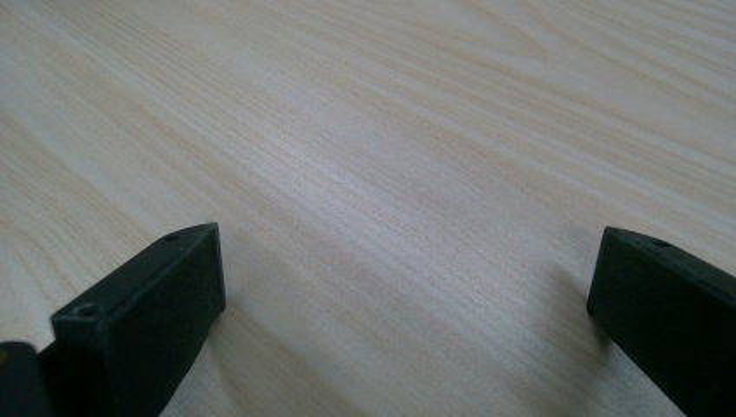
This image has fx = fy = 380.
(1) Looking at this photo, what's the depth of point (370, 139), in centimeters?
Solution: 12.3 centimeters
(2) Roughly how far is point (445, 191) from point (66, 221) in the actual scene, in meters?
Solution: 0.112 meters
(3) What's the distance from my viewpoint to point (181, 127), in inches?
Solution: 4.9 inches
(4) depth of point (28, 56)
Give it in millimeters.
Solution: 139 millimeters
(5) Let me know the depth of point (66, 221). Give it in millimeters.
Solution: 110 millimeters
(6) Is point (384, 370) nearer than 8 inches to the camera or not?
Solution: Yes
